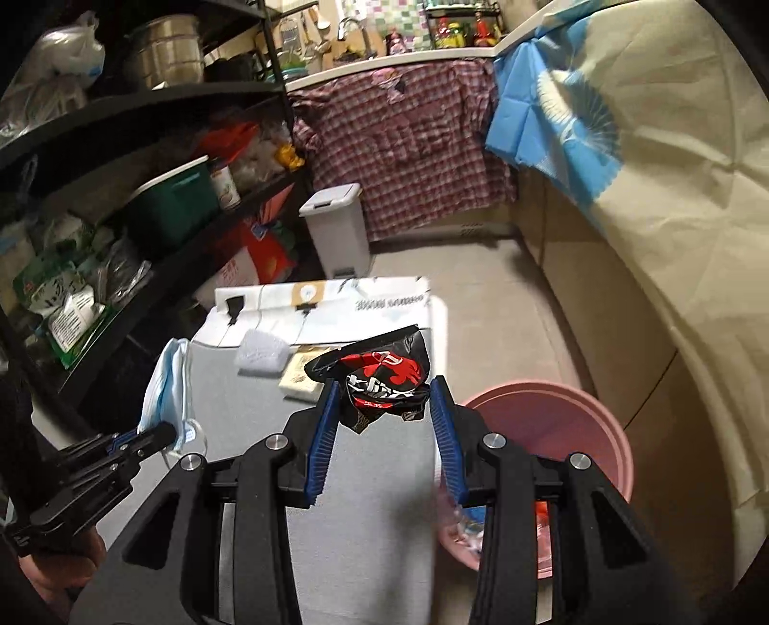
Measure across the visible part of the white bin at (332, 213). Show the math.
Actual size ≈ 20.7 cm
Edges: (311, 236), (365, 229)
Size in the image = √((365 - 311)² + (236 - 229)²) = 54 px
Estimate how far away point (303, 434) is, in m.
0.08
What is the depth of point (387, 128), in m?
0.94
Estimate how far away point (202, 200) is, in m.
0.58
